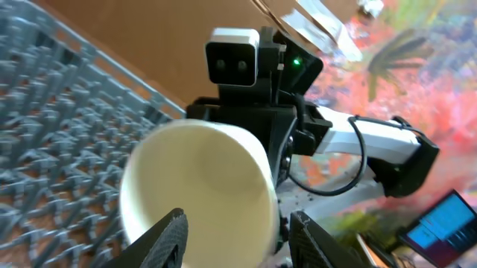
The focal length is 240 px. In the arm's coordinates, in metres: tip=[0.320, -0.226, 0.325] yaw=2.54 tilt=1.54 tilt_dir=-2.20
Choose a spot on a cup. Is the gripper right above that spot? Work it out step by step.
Cup: at (197, 170)
Where the gripper would land: below the image
Gap right in the image ≈ -0.018 m
Gap up in the image ≈ 0.026 m
Image right, in the arm's axes = (cos(yaw), sin(yaw)) = (cos(2.54), sin(2.54)) = (-0.824, 0.566)
Image up, in the arm's axes = (-sin(yaw), cos(yaw)) = (-0.566, -0.824)
Move = gap right · image right + gap up · image up = -0.018 · (-0.824, 0.566) + 0.026 · (-0.566, -0.824) = (0.000, -0.032) m
Goal = tip + move = (0.320, -0.226) + (0.000, -0.032) = (0.320, -0.258) m
Distance to move = √(0.000² + (-0.032)²) = 0.032 m
Lined up (within 0.02 m)? 0.032 ≥ 0.02, so no
